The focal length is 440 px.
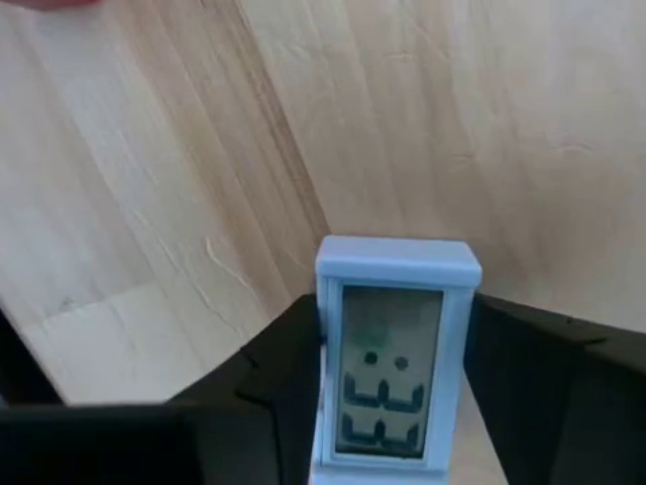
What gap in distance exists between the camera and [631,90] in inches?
3.42

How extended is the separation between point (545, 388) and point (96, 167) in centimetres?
10.4

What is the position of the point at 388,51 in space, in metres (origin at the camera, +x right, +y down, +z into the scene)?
(0.014, -0.040, 0.090)

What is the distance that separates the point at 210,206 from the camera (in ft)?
0.348

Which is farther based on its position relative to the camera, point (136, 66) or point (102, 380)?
point (102, 380)

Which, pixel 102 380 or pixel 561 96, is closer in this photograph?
pixel 561 96

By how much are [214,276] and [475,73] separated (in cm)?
7.7

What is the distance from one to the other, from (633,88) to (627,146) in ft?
0.040

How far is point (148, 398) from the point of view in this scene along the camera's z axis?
12.7 cm

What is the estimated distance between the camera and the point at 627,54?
0.085 meters

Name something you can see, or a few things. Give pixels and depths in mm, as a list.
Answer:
- small display [396, 364]: 99 mm

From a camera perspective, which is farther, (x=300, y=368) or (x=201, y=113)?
(x=201, y=113)

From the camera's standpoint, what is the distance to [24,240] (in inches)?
4.53

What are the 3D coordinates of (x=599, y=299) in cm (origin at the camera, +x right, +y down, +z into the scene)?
(6.8, 1.4, 10.3)

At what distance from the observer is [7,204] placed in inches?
4.42

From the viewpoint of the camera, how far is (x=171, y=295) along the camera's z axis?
0.115 metres

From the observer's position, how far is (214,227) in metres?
0.108

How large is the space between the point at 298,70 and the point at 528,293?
0.246 ft
